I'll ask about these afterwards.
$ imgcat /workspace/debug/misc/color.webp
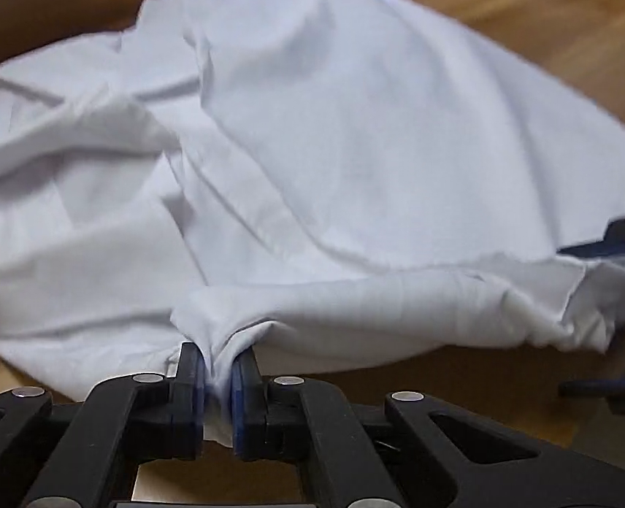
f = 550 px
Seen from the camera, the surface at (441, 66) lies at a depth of 37.9 centimeters.
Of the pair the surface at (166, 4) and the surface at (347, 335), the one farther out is the surface at (166, 4).
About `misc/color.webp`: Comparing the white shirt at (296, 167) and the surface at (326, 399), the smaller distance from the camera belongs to the surface at (326, 399).
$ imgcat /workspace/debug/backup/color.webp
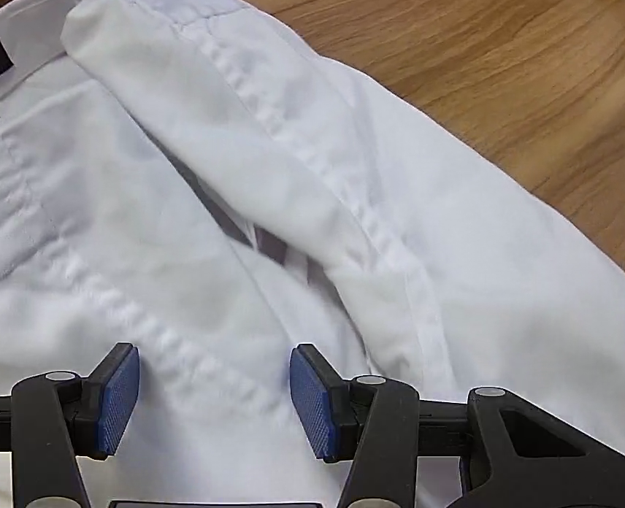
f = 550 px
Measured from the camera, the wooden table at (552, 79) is 30.7 centimeters away.
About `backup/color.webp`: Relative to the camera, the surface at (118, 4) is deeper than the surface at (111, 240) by 2.2 centimeters.
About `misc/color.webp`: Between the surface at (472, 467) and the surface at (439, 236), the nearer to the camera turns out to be the surface at (472, 467).
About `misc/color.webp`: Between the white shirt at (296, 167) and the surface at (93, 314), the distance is 14.4 centimeters.
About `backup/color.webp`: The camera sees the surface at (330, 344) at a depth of 15.9 centimeters.
